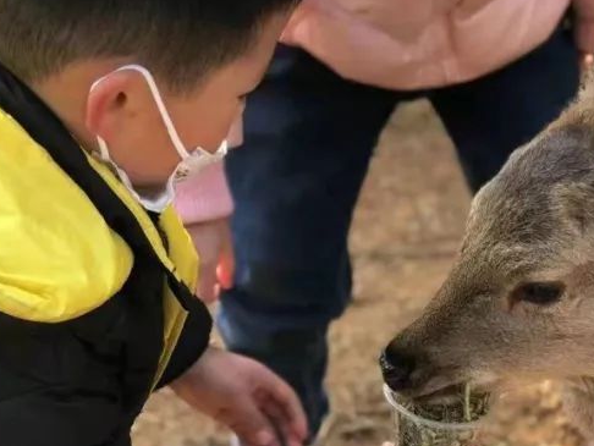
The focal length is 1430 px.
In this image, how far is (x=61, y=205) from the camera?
170 cm

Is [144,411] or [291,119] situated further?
[144,411]

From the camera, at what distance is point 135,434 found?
3.44 meters

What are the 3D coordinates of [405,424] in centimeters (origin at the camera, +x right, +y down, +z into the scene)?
(16, 30, 212)

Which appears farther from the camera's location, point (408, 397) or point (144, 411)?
point (144, 411)

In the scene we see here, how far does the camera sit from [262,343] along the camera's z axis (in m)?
2.98

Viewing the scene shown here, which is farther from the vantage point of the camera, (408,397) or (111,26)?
(408,397)

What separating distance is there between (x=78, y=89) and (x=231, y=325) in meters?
1.34

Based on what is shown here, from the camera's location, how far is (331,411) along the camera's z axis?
3461 millimetres

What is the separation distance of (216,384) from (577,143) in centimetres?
72

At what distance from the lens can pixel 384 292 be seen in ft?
12.5

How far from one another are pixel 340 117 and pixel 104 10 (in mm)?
1235

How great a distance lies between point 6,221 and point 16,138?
112mm

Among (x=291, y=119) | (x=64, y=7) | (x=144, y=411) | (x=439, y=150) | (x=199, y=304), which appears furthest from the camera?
(x=439, y=150)

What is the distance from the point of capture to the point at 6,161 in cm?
168

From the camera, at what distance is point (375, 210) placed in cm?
412

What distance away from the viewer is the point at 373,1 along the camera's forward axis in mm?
2626

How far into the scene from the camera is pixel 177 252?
2037 mm

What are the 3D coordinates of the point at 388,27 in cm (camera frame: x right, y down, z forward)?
(17, -37, 268)

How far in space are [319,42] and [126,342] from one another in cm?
102

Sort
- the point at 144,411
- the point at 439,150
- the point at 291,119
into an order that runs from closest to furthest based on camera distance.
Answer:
the point at 291,119, the point at 144,411, the point at 439,150

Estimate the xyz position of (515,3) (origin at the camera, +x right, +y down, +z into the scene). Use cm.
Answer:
(42, -42, 272)

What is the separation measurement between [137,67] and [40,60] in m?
0.12
